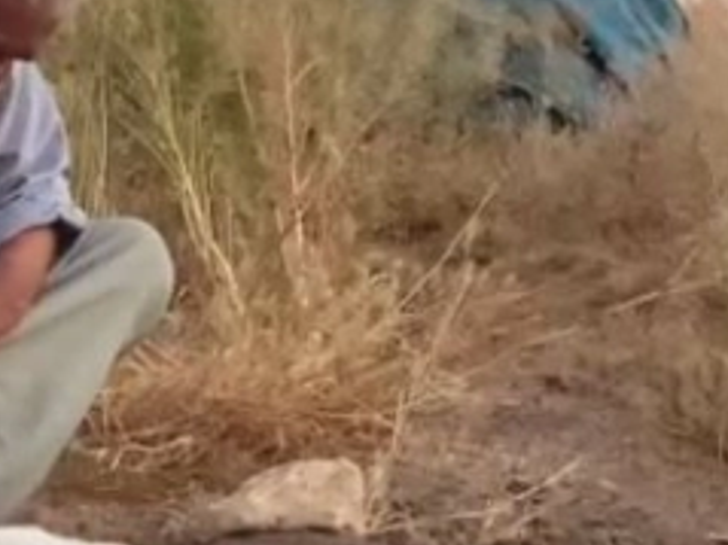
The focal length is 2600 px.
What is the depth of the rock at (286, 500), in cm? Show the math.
Edge pixels: (205, 506), (370, 504)
Actual size ~ 25.7 cm
Apparent size = sqrt((370 - 205)**2 + (506 - 504)**2) = 165 px
Distance from the camera = focal length * actual size / apparent size = 2600 * 25.7 / 165 = 405.0 cm
